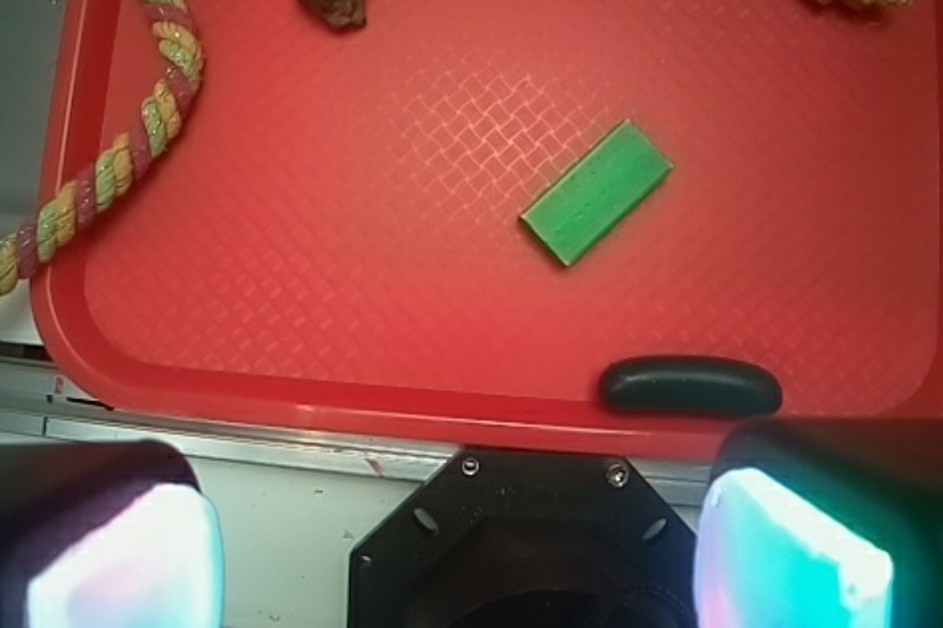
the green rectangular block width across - 0.031 meters
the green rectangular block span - 0.065 meters
